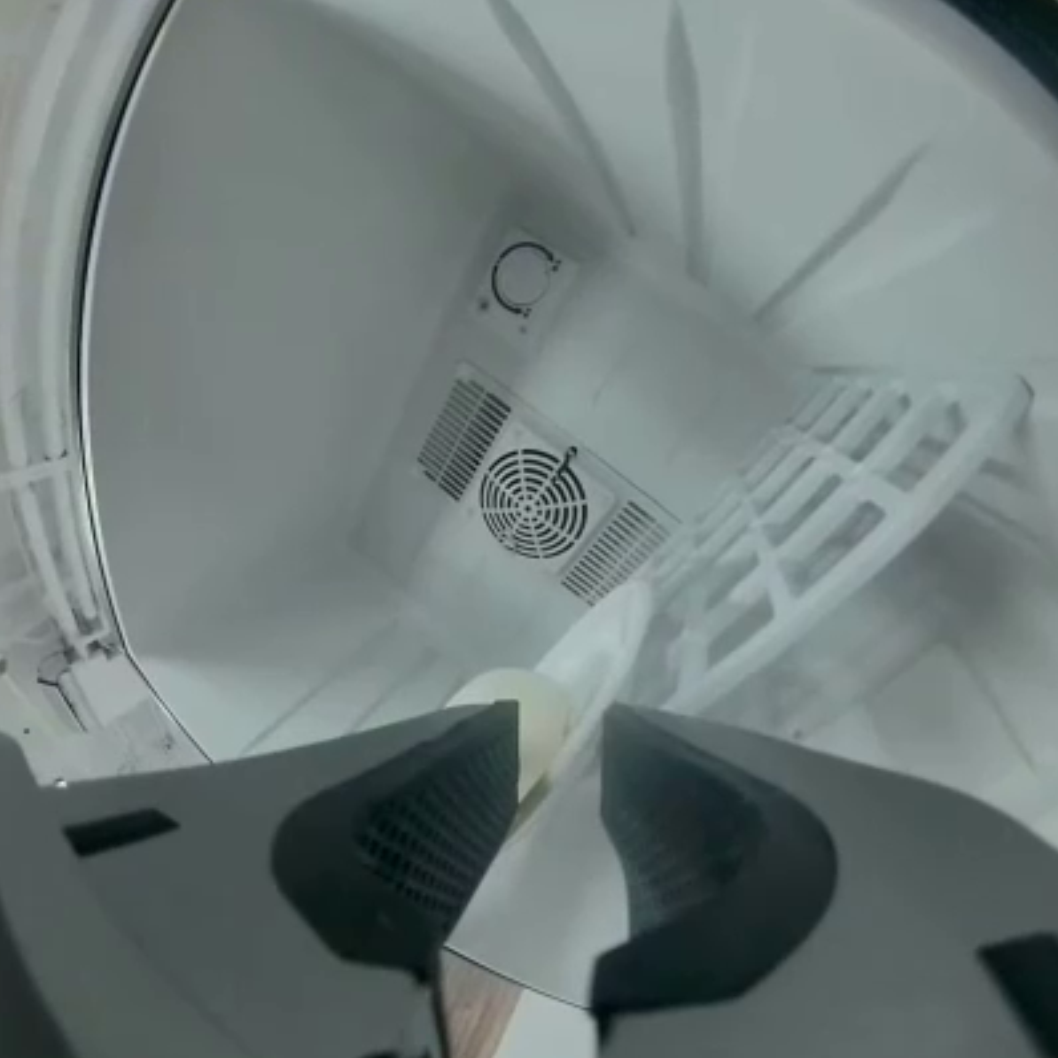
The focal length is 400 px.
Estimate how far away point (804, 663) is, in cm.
25.4
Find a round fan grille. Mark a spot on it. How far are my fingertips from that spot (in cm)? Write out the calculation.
Where the fingertips would meet: at (540, 692), depth: about 10.7 cm
Round fan grille: at (530, 490), depth: about 27.2 cm
Forward = object depth - fingertip depth = 27.2 - 10.7 = 16.5 cm
Right of the fingertips: about -1.7 cm
Down from the fingertips: about -6.2 cm
Total distance = sqrt(forward^2 + right^2 + down^2) = sqrt(16.5^2 + (-1.7)^2 + (-6.2)^2) = 17.7 cm
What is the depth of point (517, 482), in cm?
27.5
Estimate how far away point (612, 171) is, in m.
0.115
